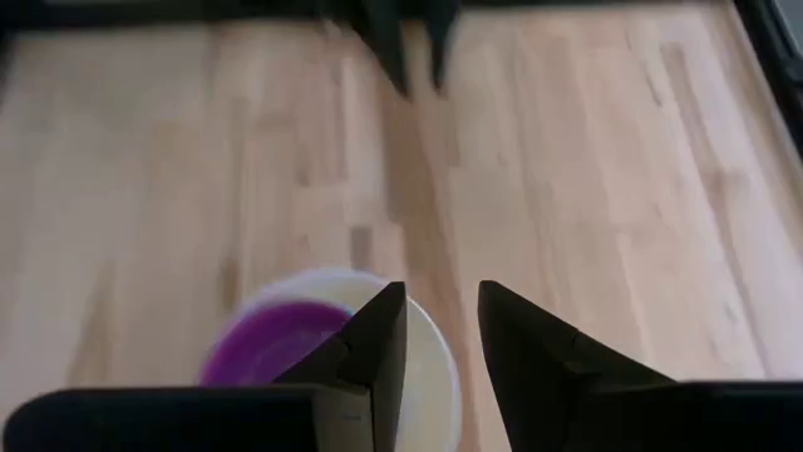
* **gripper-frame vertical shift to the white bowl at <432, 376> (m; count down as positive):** 0.119
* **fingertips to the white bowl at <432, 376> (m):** 0.160
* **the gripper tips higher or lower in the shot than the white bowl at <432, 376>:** higher
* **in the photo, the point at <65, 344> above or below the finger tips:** below
